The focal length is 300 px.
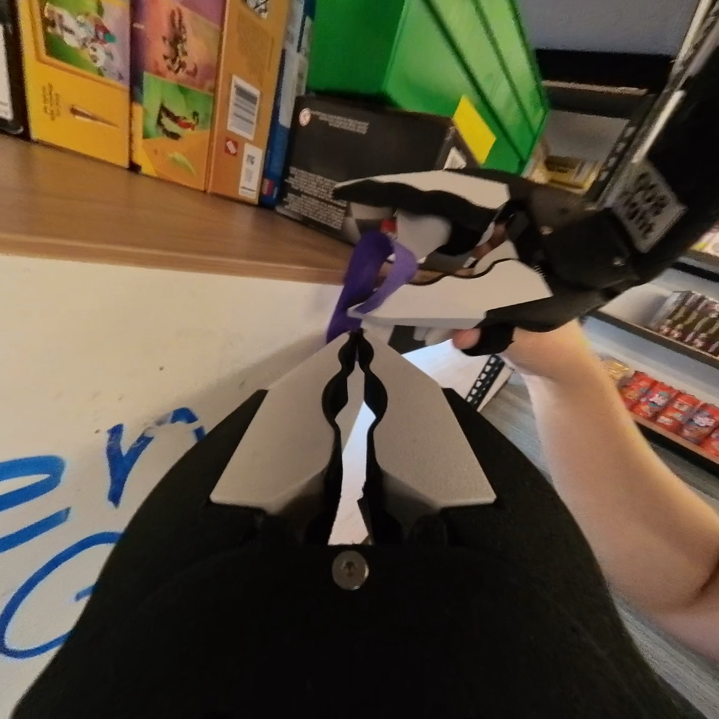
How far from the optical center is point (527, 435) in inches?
60.93

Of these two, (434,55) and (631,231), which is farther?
(434,55)

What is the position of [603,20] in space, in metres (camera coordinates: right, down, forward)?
(0.479, -0.668, 0.594)

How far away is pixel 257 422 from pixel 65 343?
0.151ft

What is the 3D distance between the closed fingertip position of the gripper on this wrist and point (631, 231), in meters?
0.159

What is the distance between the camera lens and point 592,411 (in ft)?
0.784

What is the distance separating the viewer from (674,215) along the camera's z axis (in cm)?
14.0

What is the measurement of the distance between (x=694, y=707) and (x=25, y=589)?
1260mm

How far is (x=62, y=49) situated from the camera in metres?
0.159

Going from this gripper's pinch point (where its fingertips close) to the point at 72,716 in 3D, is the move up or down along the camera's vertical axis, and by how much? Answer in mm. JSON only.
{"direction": "down", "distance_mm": 58}

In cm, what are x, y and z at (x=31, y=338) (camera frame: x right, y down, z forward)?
(-6.8, -0.4, 6.3)

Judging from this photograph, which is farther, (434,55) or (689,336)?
(689,336)

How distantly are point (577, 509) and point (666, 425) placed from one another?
111.98 inches

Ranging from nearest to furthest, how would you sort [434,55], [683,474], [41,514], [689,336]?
[41,514], [434,55], [683,474], [689,336]

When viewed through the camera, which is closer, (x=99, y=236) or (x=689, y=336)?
(x=99, y=236)

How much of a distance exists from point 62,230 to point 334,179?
0.211 metres

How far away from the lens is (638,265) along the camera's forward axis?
0.543 ft

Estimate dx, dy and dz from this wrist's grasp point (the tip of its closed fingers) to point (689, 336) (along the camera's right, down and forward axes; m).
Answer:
(2.153, -0.138, 1.814)

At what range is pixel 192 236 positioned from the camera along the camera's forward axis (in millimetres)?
104

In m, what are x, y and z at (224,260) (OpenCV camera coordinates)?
(-0.040, -0.030, 0.090)

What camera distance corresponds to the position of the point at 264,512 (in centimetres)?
6.3

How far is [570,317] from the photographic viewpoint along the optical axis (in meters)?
0.151

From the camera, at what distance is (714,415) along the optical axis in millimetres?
2057

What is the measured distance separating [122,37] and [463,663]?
0.301 m

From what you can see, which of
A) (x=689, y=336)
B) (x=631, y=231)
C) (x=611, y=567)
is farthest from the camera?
(x=689, y=336)

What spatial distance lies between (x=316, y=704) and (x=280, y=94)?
1.128 ft

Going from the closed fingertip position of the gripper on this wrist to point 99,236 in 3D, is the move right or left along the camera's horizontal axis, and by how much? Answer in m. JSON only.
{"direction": "left", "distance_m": 0.062}
